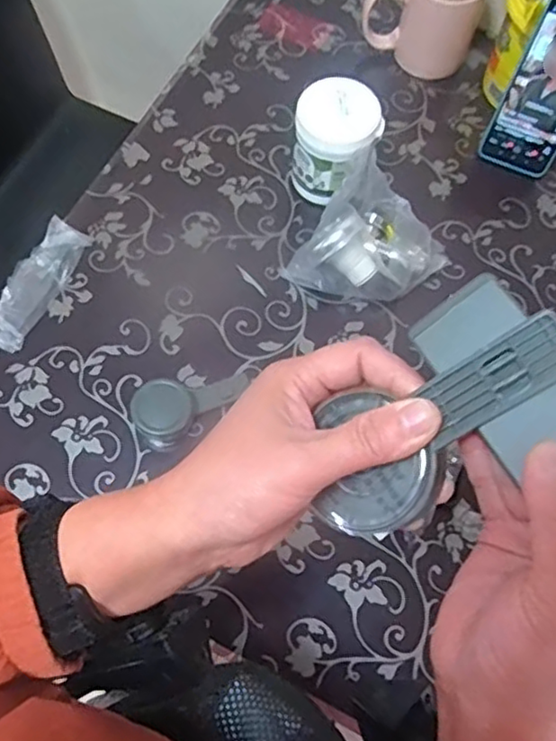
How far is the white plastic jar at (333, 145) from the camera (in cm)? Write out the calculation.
Edge pixels: (324, 78), (324, 207)
Physical span ≈ 13.8 cm
Span in the image = 207 − 78 = 129 px
Focal length ≈ 630 px
Distance from the camera = focal length × physical span ÷ span in the image = 630 × 13.8 ÷ 129 = 67.4 cm
